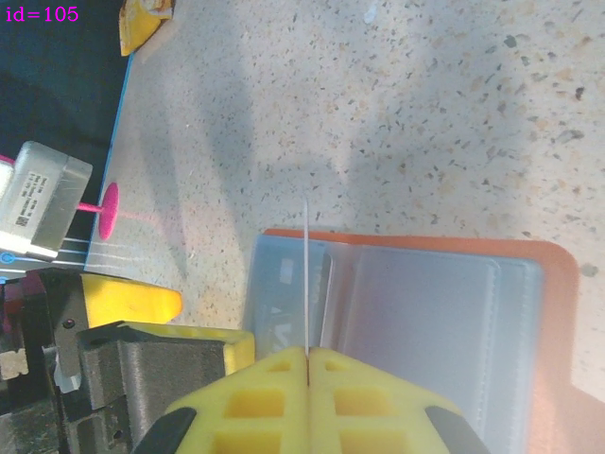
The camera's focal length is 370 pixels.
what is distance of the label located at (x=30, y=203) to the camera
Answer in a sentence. The distance between the lens and the label located at (x=30, y=203) is 13.4 cm.
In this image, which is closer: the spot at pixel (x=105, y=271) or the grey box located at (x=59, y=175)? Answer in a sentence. When the spot at pixel (x=105, y=271) and the grey box located at (x=59, y=175) are compared by distance to the camera, the closer is the grey box located at (x=59, y=175).
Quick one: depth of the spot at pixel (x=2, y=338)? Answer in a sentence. Measured from the camera, the spot at pixel (x=2, y=338) is 13.2 cm away.
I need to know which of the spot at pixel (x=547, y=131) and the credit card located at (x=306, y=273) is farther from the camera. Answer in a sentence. Of the spot at pixel (x=547, y=131) and the credit card located at (x=306, y=273), the more remote from the camera is the credit card located at (x=306, y=273).
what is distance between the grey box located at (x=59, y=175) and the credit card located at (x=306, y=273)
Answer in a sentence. The Euclidean distance from the grey box located at (x=59, y=175) to the credit card located at (x=306, y=273) measures 10.2 cm.
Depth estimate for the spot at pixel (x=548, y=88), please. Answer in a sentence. The spot at pixel (x=548, y=88) lies at roughly 10.6 cm from the camera.
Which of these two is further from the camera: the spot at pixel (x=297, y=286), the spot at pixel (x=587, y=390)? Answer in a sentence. Measured from the camera, the farther of the spot at pixel (x=297, y=286) and the spot at pixel (x=587, y=390) is the spot at pixel (x=297, y=286).
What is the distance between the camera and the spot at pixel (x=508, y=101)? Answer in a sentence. The z-distance from the camera to the spot at pixel (x=508, y=101) is 11.4 cm.
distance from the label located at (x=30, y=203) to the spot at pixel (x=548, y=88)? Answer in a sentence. Going straight from the label located at (x=30, y=203) to the spot at pixel (x=548, y=88) covers 17.6 cm.
